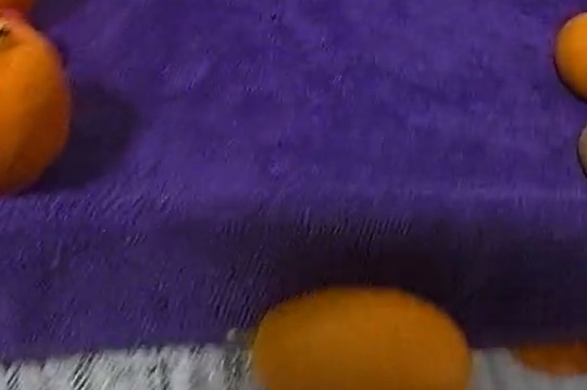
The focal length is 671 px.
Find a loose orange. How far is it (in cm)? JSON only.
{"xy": [360, 369], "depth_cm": 11.7}
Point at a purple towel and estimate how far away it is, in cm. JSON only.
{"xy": [240, 44], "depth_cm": 19.8}
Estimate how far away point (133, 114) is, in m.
0.17
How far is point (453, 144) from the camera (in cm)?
19.3
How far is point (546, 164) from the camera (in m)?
0.20
